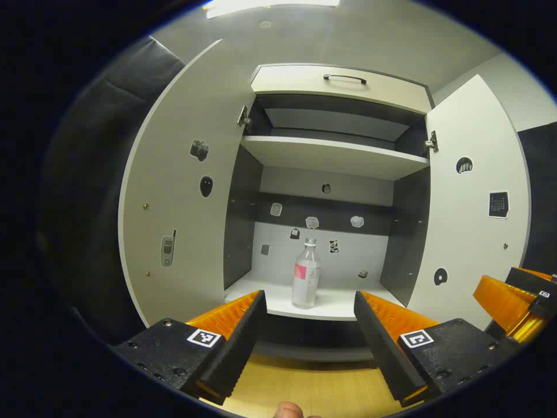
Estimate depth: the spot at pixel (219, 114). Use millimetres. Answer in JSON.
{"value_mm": 291}
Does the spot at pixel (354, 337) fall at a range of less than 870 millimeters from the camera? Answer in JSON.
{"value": true}
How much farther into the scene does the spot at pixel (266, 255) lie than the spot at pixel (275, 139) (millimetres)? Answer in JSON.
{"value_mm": 235}
